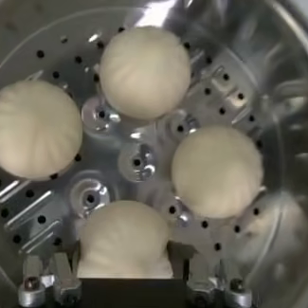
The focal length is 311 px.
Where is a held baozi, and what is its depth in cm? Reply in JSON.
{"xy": [123, 240], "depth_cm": 22.2}
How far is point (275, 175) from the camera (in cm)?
27.8
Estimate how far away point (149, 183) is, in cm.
26.7
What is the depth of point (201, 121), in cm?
27.9
